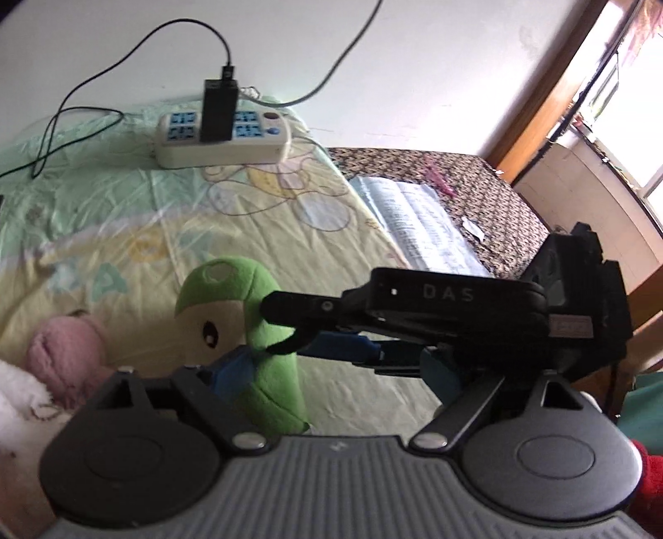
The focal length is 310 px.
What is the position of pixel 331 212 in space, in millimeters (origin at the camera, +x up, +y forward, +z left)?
(70, 336, 12)

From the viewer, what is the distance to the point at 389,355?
189 mm

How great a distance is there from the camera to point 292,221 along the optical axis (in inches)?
12.08

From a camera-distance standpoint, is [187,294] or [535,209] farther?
[535,209]

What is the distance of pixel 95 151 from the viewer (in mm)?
268

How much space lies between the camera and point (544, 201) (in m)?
1.94

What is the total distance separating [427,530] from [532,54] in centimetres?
112.7

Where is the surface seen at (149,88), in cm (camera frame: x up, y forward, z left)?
(28.1, 33.3, 28.9)

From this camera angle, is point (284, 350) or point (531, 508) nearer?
point (531, 508)

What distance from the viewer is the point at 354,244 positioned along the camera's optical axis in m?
0.32

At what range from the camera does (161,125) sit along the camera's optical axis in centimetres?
28.7

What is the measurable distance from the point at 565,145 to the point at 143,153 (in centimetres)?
217.8

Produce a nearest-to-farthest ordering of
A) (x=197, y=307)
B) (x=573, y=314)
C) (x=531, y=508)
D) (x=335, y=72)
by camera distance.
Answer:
(x=531, y=508) → (x=573, y=314) → (x=197, y=307) → (x=335, y=72)

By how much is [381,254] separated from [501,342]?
0.718 ft

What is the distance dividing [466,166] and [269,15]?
0.77 m

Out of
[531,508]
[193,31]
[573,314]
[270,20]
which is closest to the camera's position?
[531,508]

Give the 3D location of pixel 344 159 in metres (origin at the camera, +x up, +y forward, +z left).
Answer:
(0.254, 0.643, -0.005)

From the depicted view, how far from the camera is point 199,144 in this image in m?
0.29

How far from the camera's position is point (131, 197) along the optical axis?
253mm

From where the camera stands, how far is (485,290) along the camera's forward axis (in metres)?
0.11

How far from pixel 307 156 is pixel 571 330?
0.36 m

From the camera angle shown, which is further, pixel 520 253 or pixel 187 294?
pixel 520 253

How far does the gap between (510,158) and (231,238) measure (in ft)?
3.86
